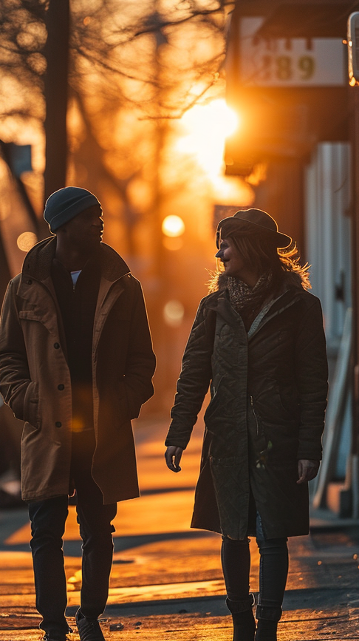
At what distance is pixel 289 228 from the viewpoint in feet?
119

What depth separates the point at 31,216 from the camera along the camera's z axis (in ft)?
106

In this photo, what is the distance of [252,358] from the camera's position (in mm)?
10620

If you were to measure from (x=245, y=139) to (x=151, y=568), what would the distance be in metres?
9.94

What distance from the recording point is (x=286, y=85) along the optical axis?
2258 centimetres

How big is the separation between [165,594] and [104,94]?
11.2 meters

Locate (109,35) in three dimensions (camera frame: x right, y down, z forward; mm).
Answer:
(-538, -2198, 21272)

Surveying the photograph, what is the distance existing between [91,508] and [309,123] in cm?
1435

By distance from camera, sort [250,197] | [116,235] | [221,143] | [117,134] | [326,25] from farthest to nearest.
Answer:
[116,235] → [117,134] → [250,197] → [221,143] → [326,25]

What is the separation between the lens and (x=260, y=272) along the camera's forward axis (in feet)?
35.7

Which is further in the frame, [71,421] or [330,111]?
[330,111]

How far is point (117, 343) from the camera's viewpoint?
1147 centimetres

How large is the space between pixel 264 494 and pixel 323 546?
25.3ft

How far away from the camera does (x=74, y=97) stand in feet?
120

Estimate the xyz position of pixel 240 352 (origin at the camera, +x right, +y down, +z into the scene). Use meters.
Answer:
(0.24, 0.12, 10.65)

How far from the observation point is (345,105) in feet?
78.0

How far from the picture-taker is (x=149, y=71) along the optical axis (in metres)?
21.1

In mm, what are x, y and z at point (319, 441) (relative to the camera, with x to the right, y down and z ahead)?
(534, 459, 10508)

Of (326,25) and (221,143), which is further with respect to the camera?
(221,143)

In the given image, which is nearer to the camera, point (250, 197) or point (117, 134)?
point (250, 197)

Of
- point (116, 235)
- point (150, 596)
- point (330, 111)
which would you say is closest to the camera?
point (150, 596)

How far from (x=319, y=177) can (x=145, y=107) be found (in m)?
8.72

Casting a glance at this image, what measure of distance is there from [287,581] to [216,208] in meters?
23.8
